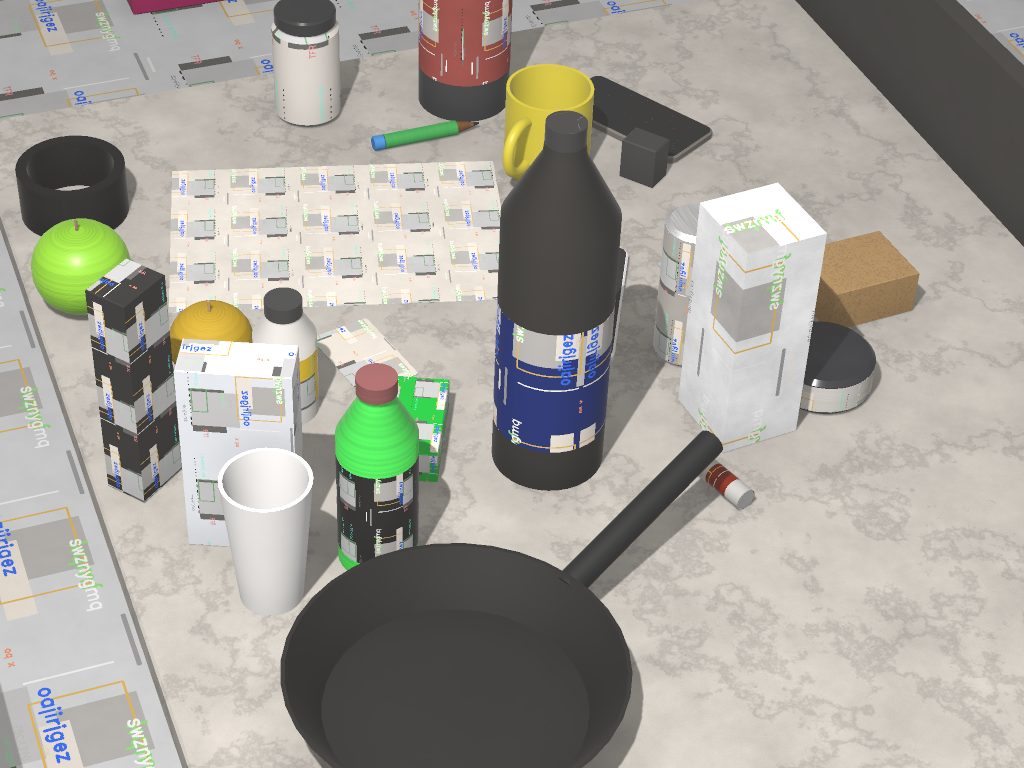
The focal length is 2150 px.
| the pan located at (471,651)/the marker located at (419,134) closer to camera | pan |
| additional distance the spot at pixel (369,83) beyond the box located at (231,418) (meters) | 0.58 |
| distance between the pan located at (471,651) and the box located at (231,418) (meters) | 0.24 |
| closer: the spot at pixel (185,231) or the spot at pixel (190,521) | spot at pixel (190,521) |
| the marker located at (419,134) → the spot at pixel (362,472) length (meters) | 0.58 |
